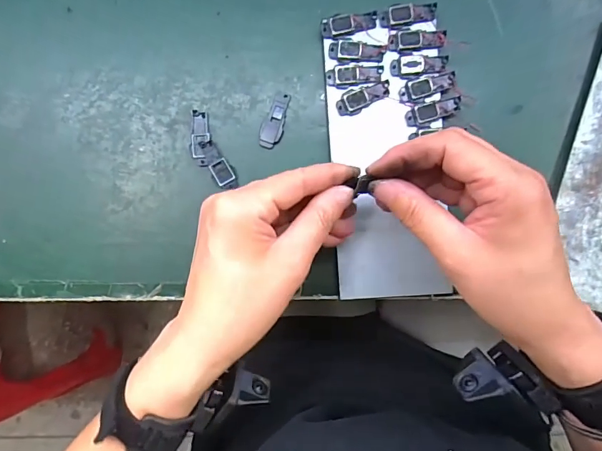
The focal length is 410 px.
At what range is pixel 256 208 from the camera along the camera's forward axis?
0.211 metres

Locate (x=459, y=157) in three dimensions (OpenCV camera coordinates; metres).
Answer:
(0.079, -0.034, 0.207)

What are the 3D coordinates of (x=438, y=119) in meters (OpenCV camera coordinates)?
(0.097, -0.075, 0.295)

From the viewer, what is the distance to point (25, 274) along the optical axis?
29.9 centimetres

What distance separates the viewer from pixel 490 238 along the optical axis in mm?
210

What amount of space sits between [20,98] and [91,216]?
104 millimetres

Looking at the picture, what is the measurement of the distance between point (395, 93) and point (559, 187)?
0.442 feet

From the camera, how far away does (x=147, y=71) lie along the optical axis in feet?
0.982

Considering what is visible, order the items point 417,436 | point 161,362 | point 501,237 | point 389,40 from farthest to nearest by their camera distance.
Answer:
1. point 389,40
2. point 417,436
3. point 161,362
4. point 501,237

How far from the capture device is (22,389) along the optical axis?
73.1 centimetres

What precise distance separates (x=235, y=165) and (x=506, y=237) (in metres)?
0.183

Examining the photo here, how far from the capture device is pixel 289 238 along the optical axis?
227mm

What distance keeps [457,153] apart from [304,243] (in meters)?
0.091

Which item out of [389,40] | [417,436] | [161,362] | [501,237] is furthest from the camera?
[389,40]

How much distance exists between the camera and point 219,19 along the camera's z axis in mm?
299

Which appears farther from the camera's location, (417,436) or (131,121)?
(131,121)

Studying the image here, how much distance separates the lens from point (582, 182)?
11.65 inches

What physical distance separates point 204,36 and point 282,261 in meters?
0.188

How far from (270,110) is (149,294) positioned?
16.5cm

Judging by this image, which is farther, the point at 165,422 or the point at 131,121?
the point at 131,121

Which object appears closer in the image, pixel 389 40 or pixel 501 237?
pixel 501 237

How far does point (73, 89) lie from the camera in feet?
0.979

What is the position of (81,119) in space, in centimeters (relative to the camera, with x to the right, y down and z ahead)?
(-16.4, -7.9, 29.9)
